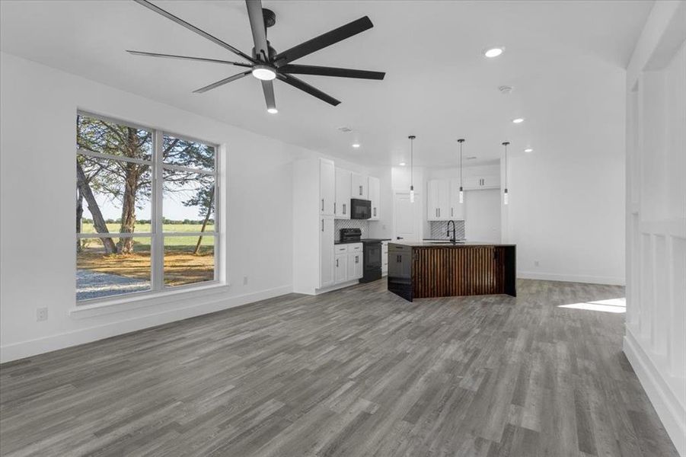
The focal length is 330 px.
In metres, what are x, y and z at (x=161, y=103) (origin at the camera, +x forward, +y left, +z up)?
(4.24, 2.33, 1.61)

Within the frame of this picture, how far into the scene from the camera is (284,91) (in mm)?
3836

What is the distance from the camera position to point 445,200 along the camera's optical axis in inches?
340

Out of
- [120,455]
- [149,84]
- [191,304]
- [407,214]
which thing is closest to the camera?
[120,455]

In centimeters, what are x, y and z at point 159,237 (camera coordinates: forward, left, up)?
(434, 242, -12)

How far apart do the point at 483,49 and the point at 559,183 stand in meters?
5.78

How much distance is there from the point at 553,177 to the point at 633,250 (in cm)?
506

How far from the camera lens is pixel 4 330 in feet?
9.93

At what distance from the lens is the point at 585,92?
12.5 feet

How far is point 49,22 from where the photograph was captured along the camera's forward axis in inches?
102

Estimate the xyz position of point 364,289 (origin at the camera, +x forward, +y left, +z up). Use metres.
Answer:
(6.57, -0.43, -1.21)

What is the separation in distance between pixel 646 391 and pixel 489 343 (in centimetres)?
123

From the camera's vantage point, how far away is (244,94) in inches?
154

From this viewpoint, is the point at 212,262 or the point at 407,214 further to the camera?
the point at 407,214

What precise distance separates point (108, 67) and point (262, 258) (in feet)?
10.8

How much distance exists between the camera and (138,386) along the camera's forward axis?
253 centimetres

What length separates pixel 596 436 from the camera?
1.89 m

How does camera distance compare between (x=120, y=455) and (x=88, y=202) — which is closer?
(x=120, y=455)

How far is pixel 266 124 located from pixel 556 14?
384 centimetres

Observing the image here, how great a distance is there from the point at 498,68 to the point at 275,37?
216 cm

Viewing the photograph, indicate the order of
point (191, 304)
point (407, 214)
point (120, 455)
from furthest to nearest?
point (407, 214), point (191, 304), point (120, 455)

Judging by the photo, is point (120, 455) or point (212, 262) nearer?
point (120, 455)

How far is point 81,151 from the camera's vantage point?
143 inches
